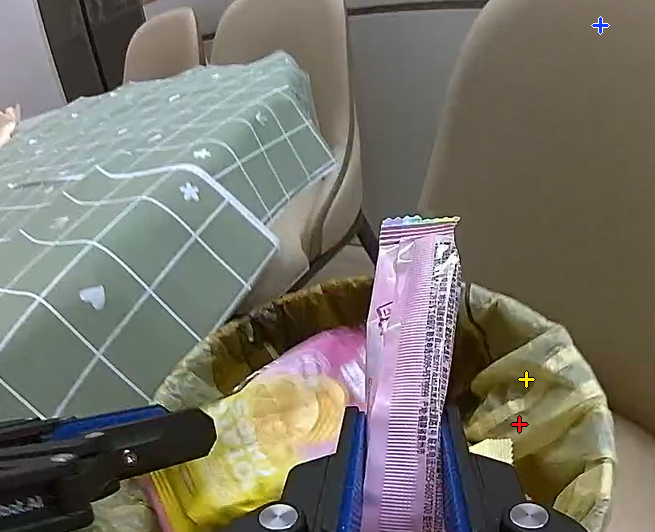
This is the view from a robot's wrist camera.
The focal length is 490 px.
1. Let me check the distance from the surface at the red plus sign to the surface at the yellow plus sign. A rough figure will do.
Approximately 23 millimeters.
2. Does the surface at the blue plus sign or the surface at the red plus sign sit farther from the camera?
The surface at the blue plus sign.
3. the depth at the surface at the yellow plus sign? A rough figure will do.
Approximately 220 millimeters.
